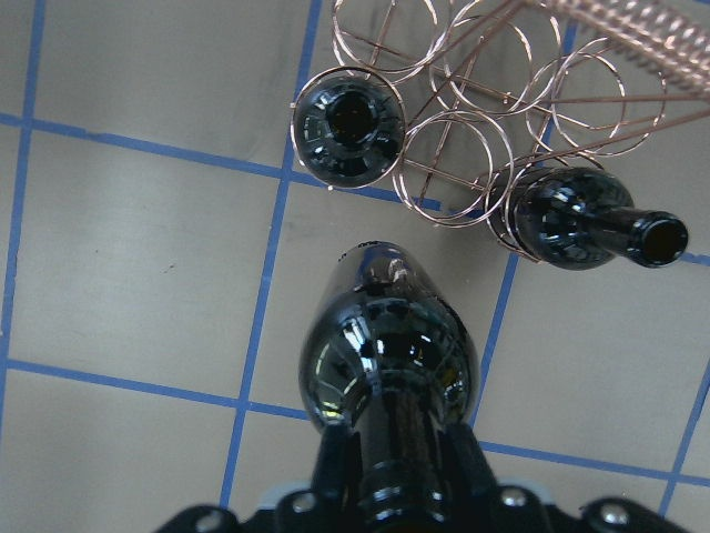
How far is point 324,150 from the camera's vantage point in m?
0.318

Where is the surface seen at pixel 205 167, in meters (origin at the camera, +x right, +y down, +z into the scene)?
(-0.148, -0.091, 0.488)

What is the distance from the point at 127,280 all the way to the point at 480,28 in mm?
415

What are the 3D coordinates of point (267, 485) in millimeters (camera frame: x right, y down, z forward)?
(-100, 238, 547)

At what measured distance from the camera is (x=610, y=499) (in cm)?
10.9

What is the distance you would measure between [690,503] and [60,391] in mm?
691

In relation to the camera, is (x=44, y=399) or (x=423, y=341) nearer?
(x=423, y=341)

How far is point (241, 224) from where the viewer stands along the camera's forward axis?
498 millimetres

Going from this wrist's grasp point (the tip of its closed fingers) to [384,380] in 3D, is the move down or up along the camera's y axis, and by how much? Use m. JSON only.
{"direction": "up", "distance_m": 0.022}

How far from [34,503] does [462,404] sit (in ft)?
1.841

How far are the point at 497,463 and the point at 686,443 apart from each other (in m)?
0.209

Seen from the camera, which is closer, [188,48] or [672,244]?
[672,244]

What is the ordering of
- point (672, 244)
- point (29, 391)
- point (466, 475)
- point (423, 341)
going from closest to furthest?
point (466, 475), point (423, 341), point (672, 244), point (29, 391)

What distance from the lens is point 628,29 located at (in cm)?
17.7

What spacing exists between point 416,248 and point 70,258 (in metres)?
0.338

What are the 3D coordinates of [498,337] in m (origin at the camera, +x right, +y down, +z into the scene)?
(0.141, 0.076, 0.527)

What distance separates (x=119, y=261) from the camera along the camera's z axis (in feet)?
1.642

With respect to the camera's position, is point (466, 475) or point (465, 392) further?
point (465, 392)

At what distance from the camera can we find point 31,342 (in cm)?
51.2

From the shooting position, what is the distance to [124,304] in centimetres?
50.8

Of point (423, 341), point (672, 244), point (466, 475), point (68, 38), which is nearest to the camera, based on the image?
point (466, 475)

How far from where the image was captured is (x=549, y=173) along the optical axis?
0.372m

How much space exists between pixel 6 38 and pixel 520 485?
0.561 meters

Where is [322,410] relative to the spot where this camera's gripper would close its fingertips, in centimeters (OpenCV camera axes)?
(-2.5, -0.6, 2.7)

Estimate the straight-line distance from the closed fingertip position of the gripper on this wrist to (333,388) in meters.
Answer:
0.035

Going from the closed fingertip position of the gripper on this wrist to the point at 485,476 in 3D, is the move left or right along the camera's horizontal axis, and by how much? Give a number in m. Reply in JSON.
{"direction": "right", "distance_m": 0.018}

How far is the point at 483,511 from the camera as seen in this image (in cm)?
10.7
